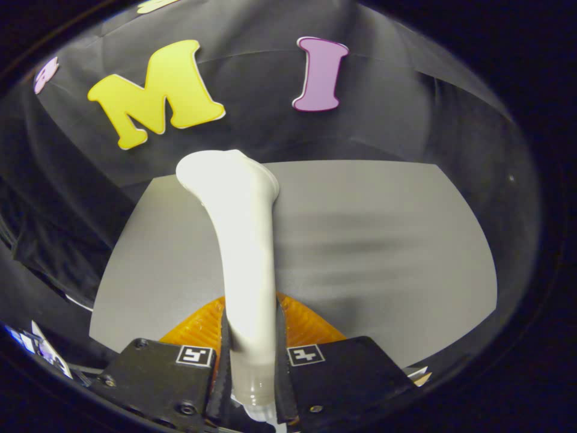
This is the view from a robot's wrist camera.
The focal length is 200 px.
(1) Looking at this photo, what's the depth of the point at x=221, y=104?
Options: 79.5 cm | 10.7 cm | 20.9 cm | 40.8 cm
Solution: 40.8 cm
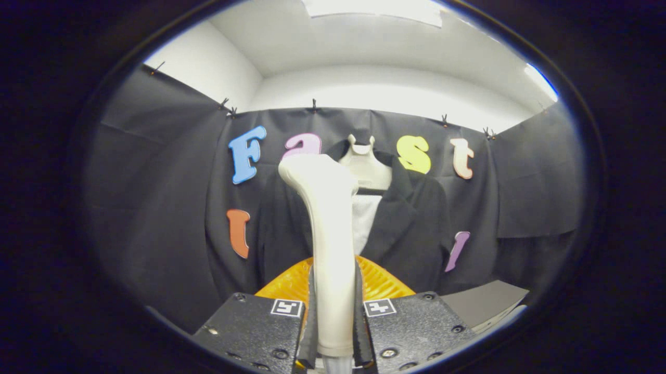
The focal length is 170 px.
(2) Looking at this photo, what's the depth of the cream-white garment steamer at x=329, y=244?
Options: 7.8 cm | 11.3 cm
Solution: 11.3 cm
